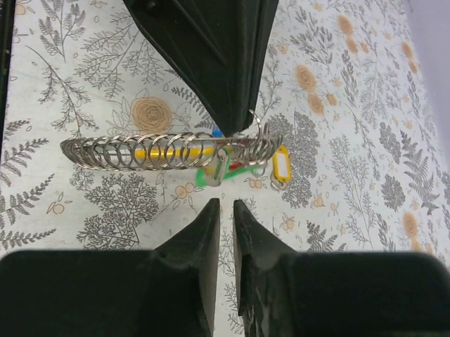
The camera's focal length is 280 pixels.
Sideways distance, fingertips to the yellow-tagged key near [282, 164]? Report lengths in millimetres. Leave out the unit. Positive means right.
65
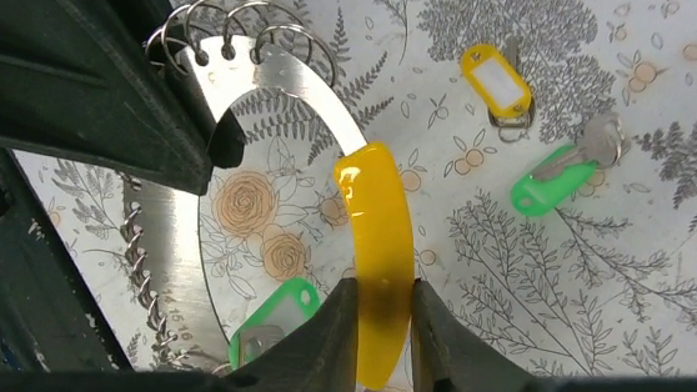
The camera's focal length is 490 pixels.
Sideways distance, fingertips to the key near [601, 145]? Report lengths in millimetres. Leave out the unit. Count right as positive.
106
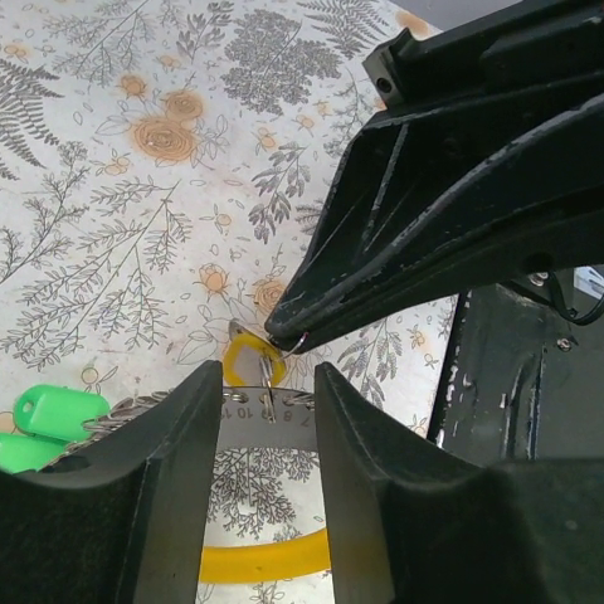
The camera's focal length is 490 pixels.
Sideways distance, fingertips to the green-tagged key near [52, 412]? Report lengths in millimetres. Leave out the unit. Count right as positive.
-96
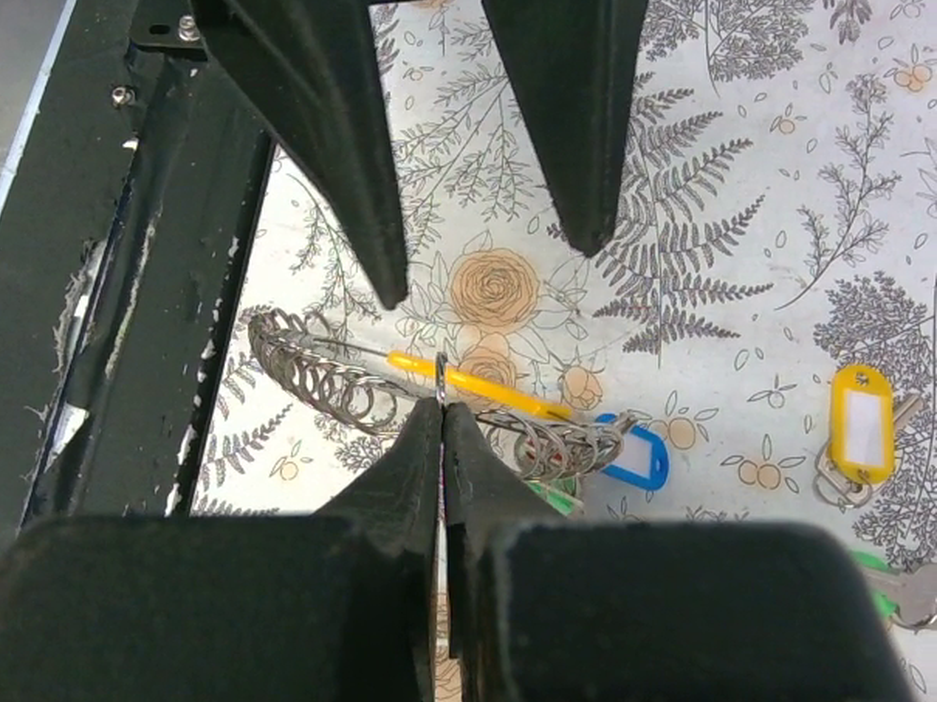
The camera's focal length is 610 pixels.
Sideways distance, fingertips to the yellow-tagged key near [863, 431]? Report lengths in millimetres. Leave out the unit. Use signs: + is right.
164
